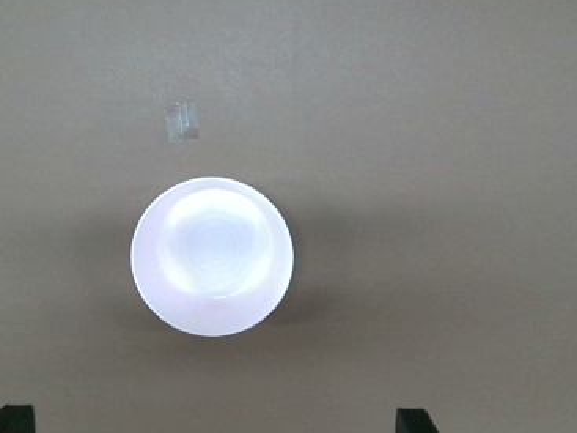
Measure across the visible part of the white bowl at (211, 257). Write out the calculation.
Physical size ≈ 12.1 cm
Edges: (131, 257), (293, 257)
Apparent size = 293 − 131 = 162 px
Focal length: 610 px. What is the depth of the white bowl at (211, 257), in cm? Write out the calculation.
Distance from the camera = focal length × physical size ÷ apparent size = 610 × 12.1 ÷ 162 = 45.6 cm
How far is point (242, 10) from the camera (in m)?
0.475
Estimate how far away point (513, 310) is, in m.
0.504
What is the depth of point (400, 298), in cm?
50.1
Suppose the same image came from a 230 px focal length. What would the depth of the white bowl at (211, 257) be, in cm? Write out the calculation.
Distance from the camera = focal length × physical size ÷ apparent size = 230 × 12.1 ÷ 162 = 17.2 cm
